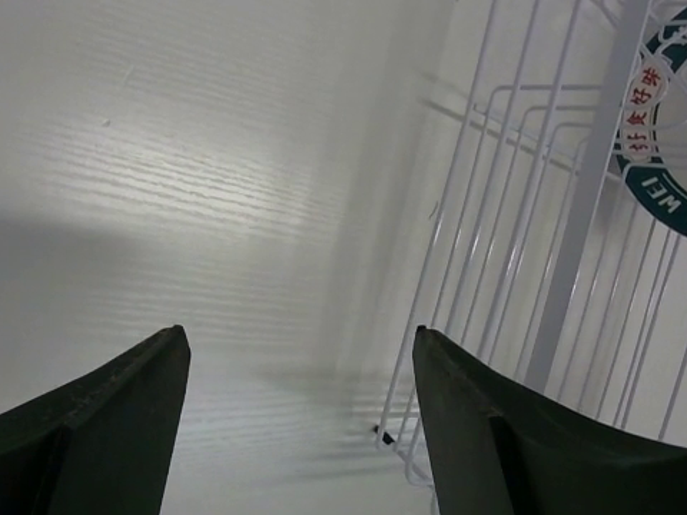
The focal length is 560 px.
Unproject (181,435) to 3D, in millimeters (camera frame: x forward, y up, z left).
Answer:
(254, -82, 75)

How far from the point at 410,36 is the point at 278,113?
3.51 inches

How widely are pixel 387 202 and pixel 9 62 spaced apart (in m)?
0.18

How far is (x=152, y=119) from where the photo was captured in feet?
0.74

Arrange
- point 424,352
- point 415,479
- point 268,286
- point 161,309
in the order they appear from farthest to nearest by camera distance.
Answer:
point 415,479 → point 268,286 → point 161,309 → point 424,352

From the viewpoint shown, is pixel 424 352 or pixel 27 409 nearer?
pixel 27 409

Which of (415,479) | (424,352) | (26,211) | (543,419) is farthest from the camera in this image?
(415,479)

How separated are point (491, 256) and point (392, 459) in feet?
0.47

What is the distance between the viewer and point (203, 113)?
23.7 centimetres

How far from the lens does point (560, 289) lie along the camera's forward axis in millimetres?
228

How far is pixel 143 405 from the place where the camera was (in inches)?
4.39

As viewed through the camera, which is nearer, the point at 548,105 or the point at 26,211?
the point at 26,211

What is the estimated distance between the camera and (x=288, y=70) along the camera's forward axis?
0.843 ft

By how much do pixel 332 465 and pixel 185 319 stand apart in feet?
0.42

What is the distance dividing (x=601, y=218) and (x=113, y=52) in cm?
36.1

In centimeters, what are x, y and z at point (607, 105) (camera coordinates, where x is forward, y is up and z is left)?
(22.7, 6.1, -10.5)

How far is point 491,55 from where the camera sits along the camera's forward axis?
33.2 centimetres

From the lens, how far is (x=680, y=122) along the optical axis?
0.40 metres

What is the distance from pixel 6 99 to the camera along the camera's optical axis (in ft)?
0.64

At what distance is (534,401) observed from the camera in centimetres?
9.3

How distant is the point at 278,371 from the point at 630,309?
0.34 m

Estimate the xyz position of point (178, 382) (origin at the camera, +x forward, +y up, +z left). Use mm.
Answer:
(138, -31, 42)

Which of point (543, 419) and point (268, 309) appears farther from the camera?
point (268, 309)
